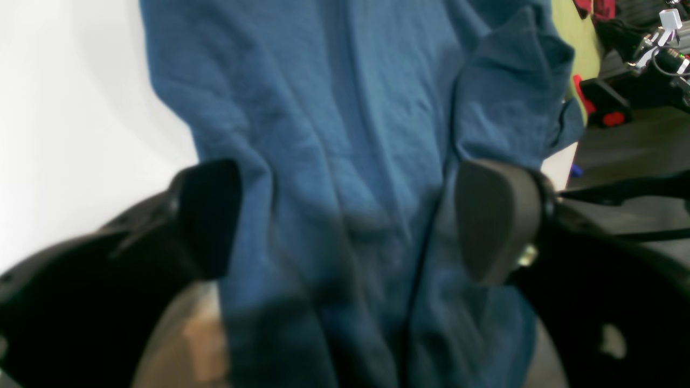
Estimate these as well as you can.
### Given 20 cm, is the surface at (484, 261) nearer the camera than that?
yes

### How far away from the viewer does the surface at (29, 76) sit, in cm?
8.7 cm

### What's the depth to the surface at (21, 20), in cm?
8.7 cm

